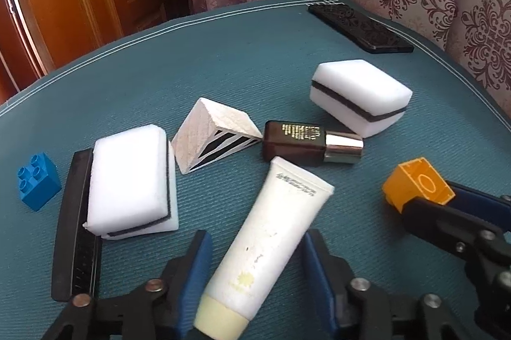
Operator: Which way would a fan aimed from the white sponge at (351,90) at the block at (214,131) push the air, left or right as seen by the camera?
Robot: left
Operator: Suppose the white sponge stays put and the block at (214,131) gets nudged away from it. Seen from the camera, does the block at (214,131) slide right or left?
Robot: left
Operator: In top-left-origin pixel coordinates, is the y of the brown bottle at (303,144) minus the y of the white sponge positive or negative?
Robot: positive
